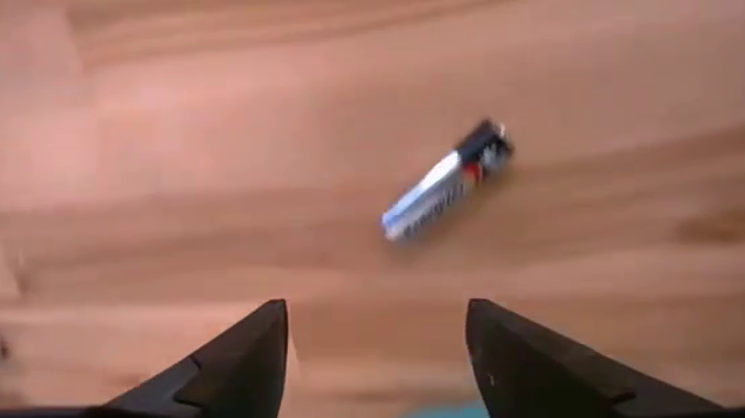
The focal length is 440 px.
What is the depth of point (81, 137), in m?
0.177
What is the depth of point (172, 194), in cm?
17.9
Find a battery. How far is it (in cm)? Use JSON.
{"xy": [472, 163], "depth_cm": 14.0}
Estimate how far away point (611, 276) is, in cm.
15.3
